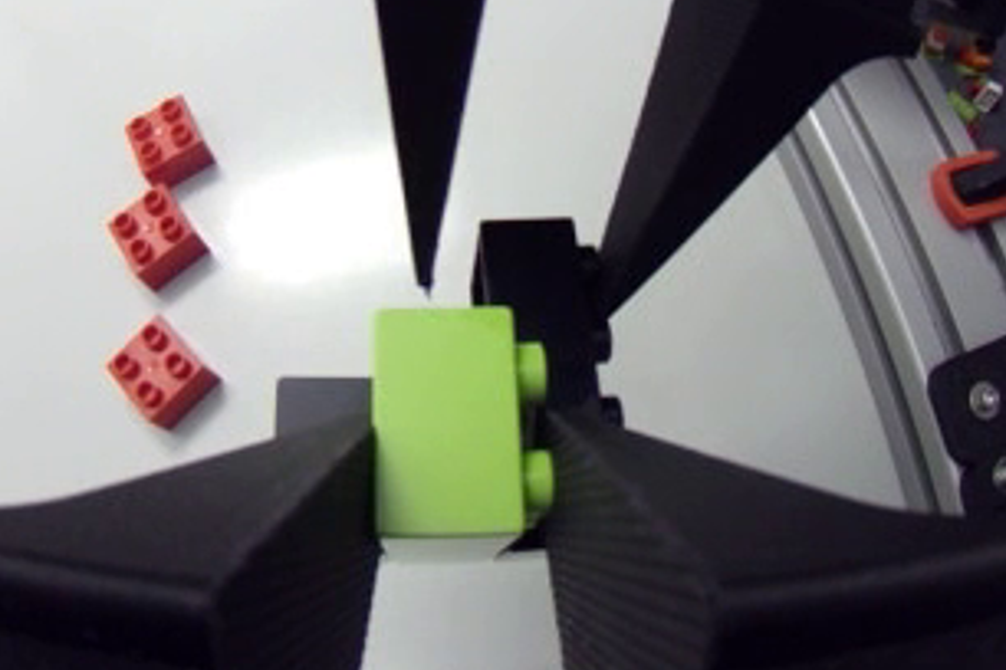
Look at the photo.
What's the minimum gripper opening that fits around the small lime-green plastic brick seen at column 461, row 477?
Approximately 0.021 meters.
What distance is the small lime-green plastic brick seen at column 461, row 477 from the camera at?
Approximately 0.102 meters.
